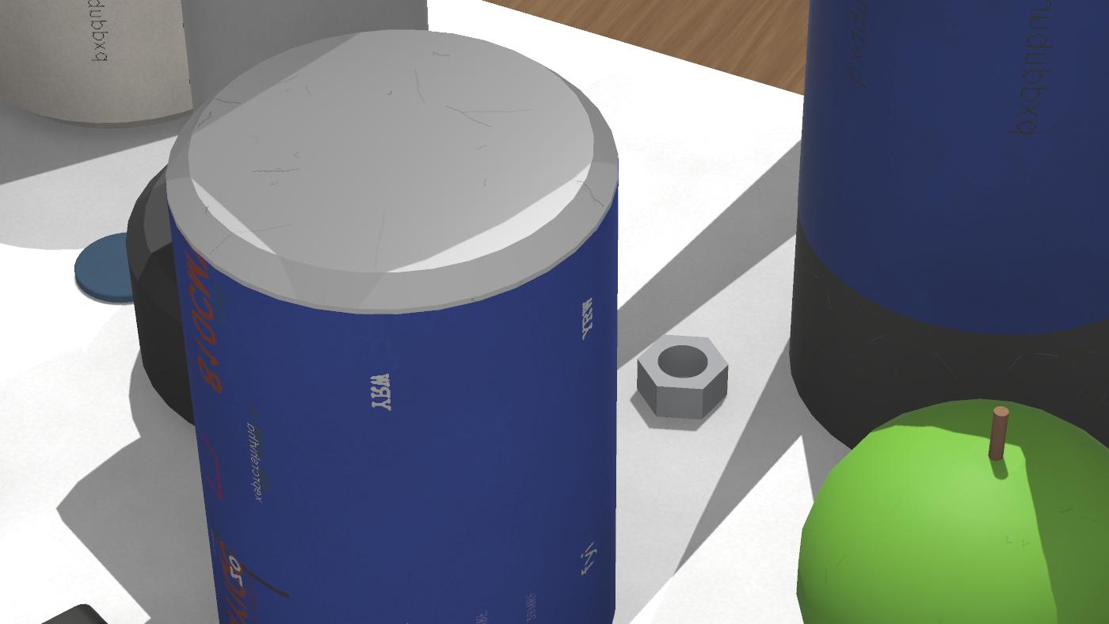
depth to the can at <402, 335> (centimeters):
43.4
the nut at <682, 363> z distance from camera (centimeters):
57.6
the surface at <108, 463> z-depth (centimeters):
55.9
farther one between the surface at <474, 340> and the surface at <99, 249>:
surface at <99, 249>
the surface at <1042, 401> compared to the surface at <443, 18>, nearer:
surface at <1042, 401>
